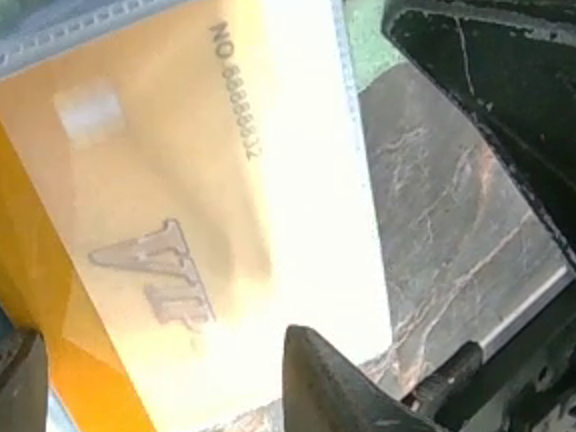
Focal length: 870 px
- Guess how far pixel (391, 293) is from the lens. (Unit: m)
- approximately 0.237 m
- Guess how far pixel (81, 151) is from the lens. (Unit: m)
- approximately 0.126 m
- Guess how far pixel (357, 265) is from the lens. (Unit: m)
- approximately 0.170 m
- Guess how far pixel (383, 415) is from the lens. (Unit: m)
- approximately 0.104 m
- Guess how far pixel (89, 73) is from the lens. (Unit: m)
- approximately 0.120 m
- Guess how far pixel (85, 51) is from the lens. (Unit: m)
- approximately 0.119 m
